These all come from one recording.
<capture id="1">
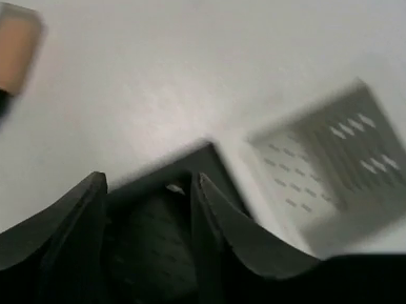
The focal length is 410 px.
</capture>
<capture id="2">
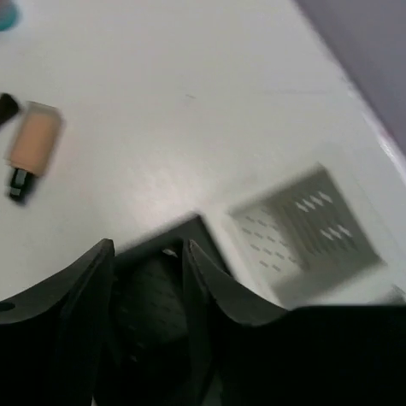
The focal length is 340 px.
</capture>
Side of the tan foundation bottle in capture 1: left.
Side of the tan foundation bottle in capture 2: left.
